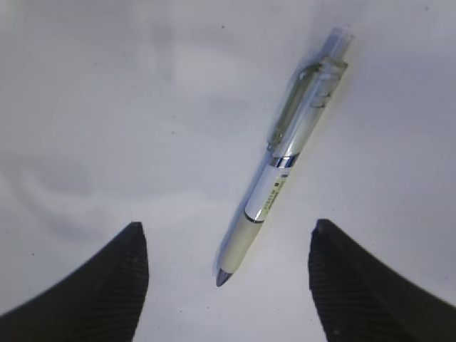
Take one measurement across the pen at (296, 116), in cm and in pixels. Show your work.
Physical size: about 13.2 cm
Endpoints: (220, 260), (343, 30)
Apparent size = sqrt((343 - 220)^2 + (260 - 30)^2) = 261 px
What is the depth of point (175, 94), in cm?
16.0
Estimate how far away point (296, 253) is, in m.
0.20
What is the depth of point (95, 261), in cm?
9.1
